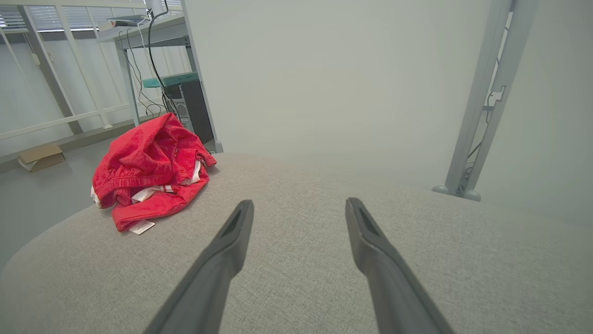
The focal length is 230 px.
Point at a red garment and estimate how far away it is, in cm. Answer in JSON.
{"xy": [149, 159], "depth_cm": 34.8}
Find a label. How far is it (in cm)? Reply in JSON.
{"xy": [142, 225], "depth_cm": 33.5}
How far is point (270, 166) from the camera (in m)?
0.511
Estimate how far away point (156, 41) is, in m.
1.147
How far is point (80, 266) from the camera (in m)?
0.287
